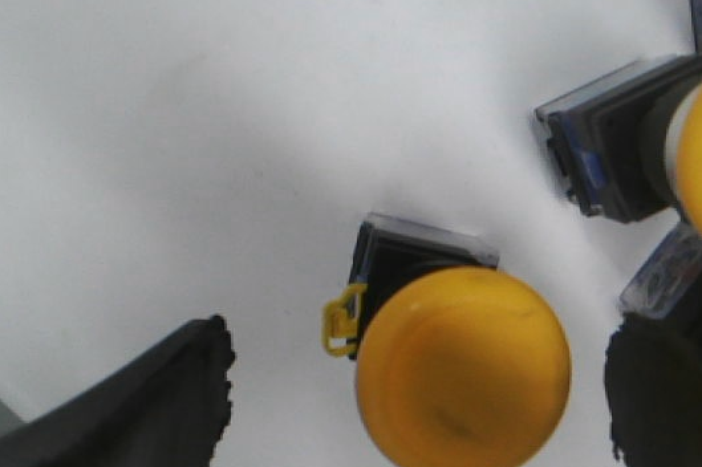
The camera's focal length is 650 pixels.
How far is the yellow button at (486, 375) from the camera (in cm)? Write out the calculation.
Real span: about 3.7 cm
Edge pixels: (357, 375), (569, 375)
Span in the image = 569 - 357 = 212 px
Distance = focal length * real span / span in the image = 650 * 3.7 / 212 = 11.3 cm
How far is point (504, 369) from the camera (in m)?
0.112
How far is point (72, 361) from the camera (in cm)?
17.2
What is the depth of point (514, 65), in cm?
17.8
